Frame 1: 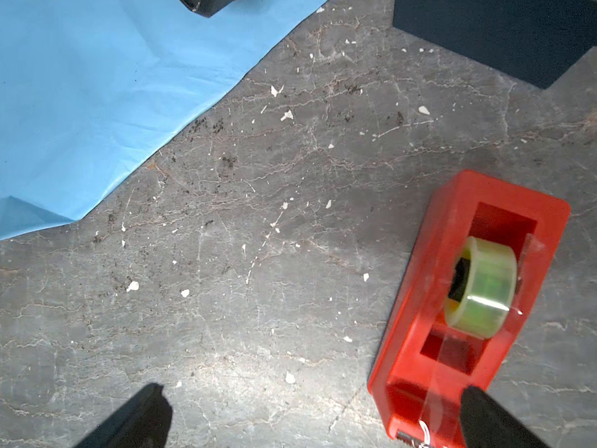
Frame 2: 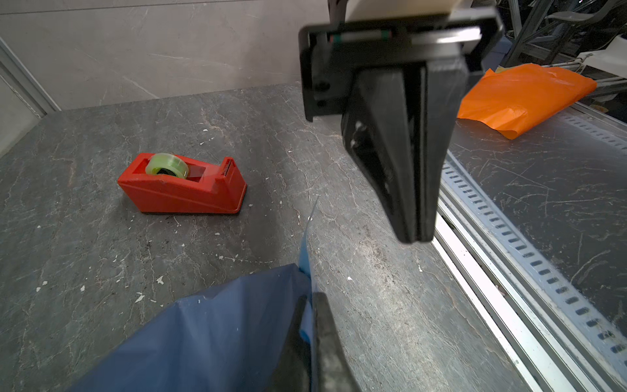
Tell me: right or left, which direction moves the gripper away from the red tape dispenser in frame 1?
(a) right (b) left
b
